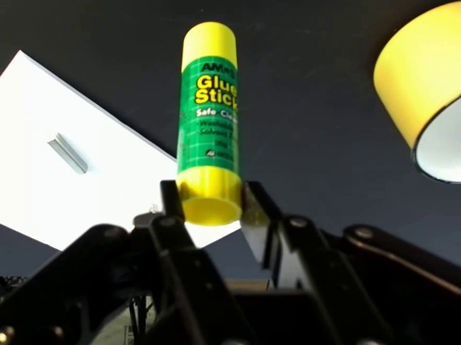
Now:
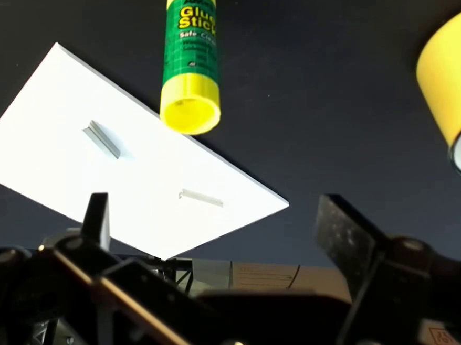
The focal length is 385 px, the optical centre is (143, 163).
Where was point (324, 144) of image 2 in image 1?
[290, 153]
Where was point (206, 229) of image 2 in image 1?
hidden
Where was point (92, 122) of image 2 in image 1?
[58, 135]
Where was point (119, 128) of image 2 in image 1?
[87, 141]
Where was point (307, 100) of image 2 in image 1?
[273, 109]
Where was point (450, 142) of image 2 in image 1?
[411, 143]
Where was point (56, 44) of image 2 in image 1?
[20, 52]
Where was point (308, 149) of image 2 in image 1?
[275, 159]
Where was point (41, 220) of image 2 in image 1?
[3, 243]
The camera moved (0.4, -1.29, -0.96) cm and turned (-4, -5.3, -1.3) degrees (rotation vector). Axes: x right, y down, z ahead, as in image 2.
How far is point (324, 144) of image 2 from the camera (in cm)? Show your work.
In image 1: (290, 153)
Lens distortion: small
Corrected for the turn = (290, 153) rotated by (4, 5.3, 1.3) degrees = (334, 129)
Shift in y = 129 − 144 = -15 px
Pixels from centre = 129 − 163 = -34 px
Depth = (focal length × move down − pixels from centre × move ahead) / shift = (385 × (-1.29) − (-34) × (-0.96)) / (-15) = (-496.65 − 32.64) / (-15) = -529.29 / (-15) = 35.3 cm
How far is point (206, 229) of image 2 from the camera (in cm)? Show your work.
In image 1: hidden, so can't triangulate
Depth by eye ≈ 48.5 cm
